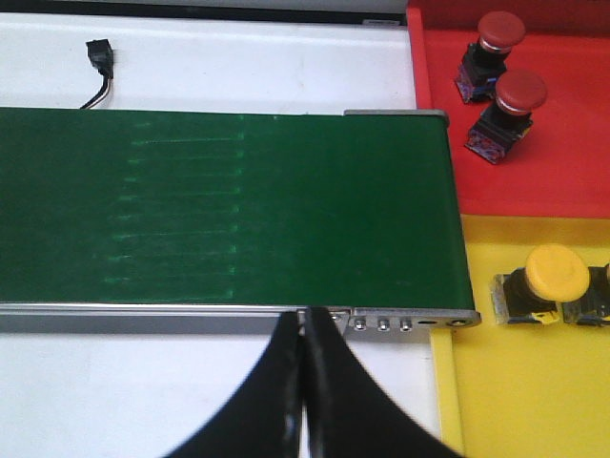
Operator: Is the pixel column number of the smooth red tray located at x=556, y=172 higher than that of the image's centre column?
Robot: yes
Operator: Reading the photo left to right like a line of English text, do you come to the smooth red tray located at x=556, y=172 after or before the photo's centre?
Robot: after
